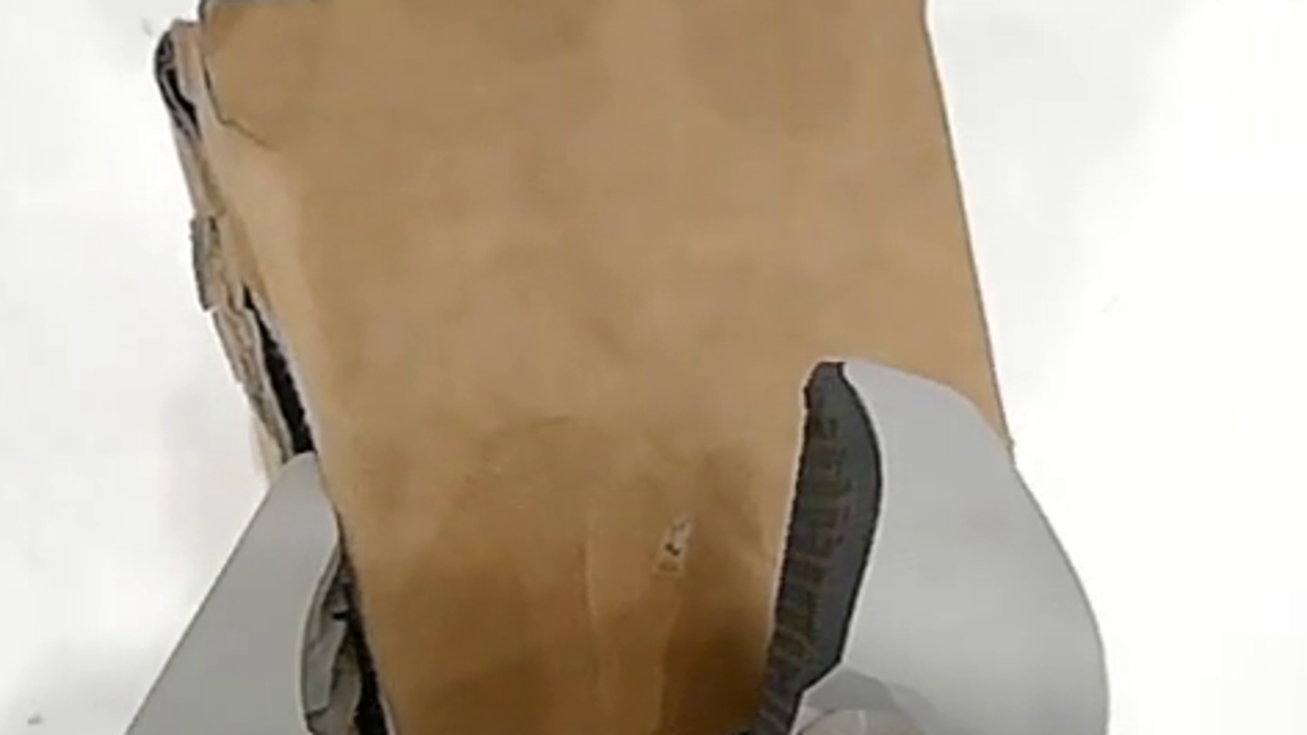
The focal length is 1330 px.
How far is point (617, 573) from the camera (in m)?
0.126
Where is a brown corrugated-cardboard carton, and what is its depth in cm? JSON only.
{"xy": [537, 252], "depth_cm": 12.2}
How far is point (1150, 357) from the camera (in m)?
0.245
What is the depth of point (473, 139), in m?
0.119
